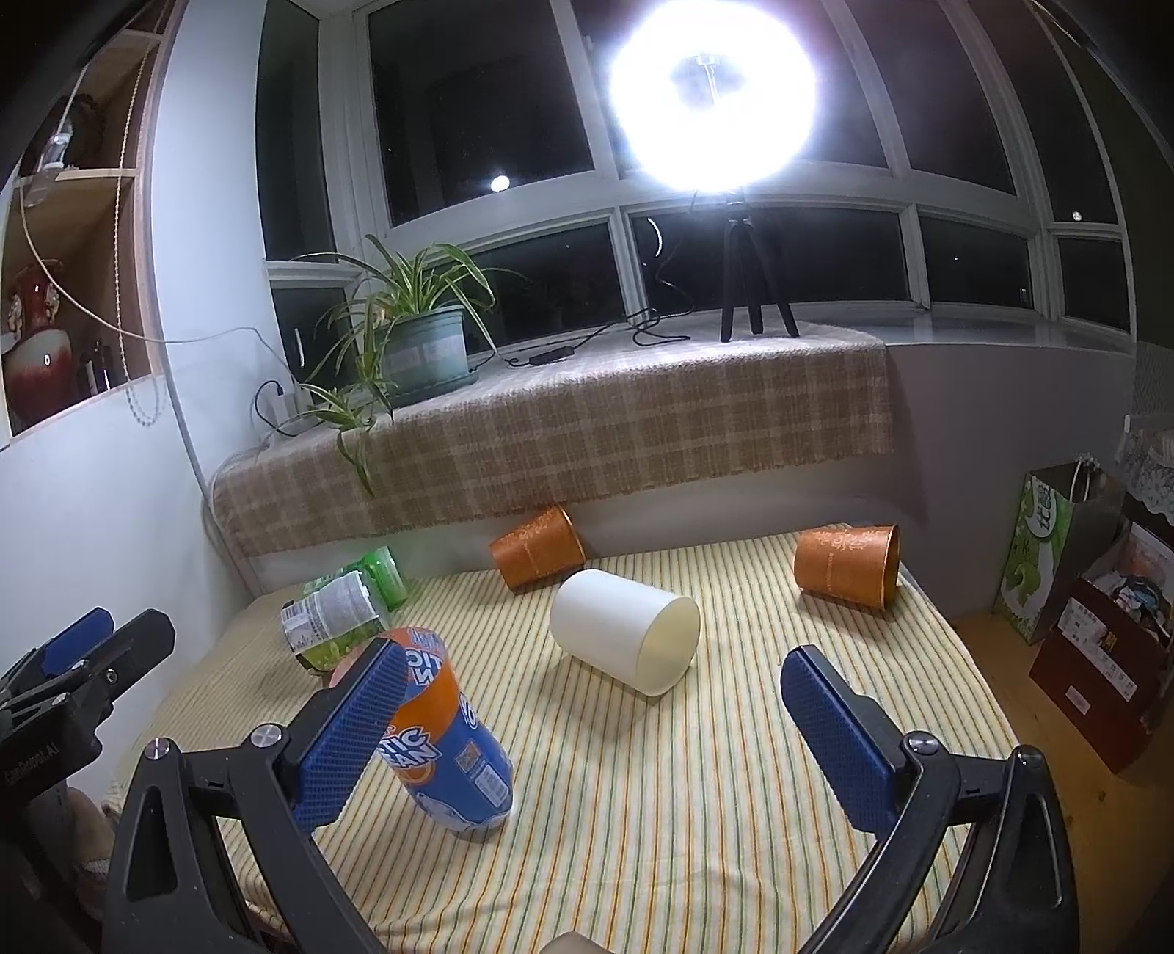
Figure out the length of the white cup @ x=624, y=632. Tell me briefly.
Approximately 11.3 cm.
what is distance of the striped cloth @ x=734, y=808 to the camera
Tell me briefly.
Maybe 20.8 cm.
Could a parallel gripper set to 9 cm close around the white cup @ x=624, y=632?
Yes
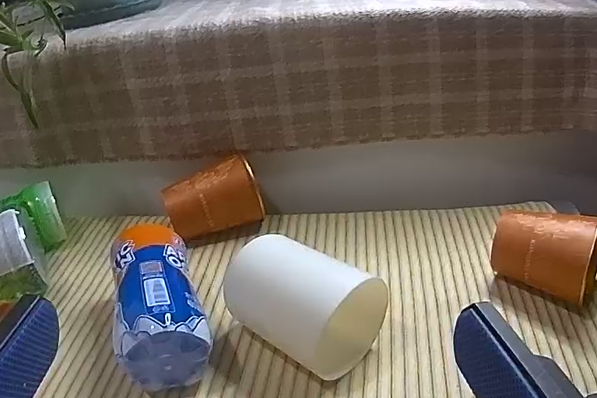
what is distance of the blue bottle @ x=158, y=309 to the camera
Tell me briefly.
Maybe 28.2 cm.
